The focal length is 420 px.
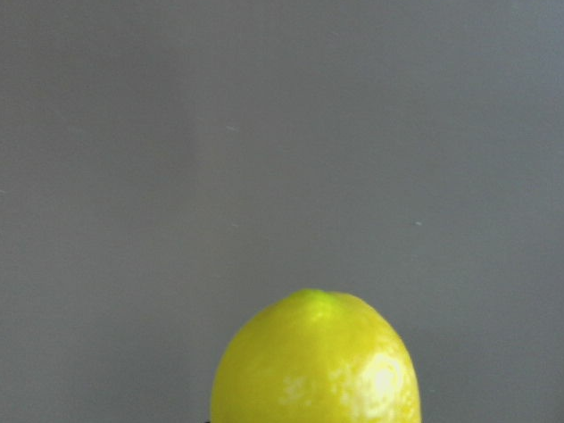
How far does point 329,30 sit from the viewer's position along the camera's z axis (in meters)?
0.224

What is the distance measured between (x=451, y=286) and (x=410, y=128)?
0.114 meters

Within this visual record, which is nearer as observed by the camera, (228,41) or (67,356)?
(228,41)

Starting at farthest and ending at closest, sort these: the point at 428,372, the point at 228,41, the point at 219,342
the point at 428,372 → the point at 219,342 → the point at 228,41

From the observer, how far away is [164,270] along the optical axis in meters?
0.251

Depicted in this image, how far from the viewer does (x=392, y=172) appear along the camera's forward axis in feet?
0.830

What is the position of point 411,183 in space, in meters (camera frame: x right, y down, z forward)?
(0.080, -0.017, 0.257)

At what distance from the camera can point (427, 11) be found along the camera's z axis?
0.228 m

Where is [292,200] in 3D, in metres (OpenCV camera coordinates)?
(0.006, -0.007, 0.249)

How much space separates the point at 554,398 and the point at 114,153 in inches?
14.72

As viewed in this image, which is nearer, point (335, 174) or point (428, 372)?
point (335, 174)

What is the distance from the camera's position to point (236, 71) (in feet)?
0.733

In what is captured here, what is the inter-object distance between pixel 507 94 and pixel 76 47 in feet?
0.796

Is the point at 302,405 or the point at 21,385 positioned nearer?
the point at 302,405

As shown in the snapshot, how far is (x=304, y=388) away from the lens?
0.369 feet

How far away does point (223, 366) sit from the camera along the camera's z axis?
133mm

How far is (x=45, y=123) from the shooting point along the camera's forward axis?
217 mm

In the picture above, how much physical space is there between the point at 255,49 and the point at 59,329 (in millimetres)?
201

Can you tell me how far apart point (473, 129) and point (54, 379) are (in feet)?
0.993

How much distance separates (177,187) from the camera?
0.237 meters

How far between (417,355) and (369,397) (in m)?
0.205

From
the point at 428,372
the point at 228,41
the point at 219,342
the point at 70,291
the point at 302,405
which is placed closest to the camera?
the point at 302,405

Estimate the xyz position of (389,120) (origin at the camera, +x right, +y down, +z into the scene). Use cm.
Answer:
(6.3, -5.4, 24.3)
